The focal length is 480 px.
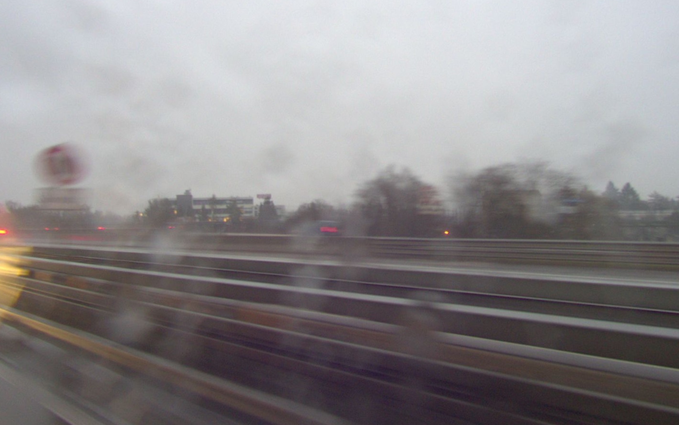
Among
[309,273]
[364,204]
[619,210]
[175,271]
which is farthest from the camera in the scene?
[619,210]

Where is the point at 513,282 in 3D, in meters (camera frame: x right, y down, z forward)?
(1.39, 0.54, 3.83)

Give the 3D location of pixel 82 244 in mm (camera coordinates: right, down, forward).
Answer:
(-4737, 568, 8799)

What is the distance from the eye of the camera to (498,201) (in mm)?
37263

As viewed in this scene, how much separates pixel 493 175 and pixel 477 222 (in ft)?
11.8

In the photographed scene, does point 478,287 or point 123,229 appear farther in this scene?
point 123,229

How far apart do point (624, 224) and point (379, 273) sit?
58.0m

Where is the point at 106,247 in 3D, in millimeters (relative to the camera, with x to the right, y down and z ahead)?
(-4316, 633, 8855)

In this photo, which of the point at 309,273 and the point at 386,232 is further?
the point at 386,232

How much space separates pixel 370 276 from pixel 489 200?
32.1 m

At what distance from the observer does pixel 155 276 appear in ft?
27.8

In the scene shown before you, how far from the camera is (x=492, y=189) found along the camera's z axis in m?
34.0

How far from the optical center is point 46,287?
997 centimetres

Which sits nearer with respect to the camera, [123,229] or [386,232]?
[123,229]

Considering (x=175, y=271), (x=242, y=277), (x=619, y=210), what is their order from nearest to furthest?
(x=242, y=277) < (x=175, y=271) < (x=619, y=210)

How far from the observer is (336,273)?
199 inches

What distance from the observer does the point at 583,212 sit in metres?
30.7

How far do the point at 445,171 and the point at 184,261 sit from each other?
47.3 feet

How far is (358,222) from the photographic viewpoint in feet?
145

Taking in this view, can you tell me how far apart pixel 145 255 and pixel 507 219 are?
1284 inches

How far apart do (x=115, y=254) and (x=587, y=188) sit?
2954cm

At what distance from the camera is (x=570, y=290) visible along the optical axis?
3.58 meters

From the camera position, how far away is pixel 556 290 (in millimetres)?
3621
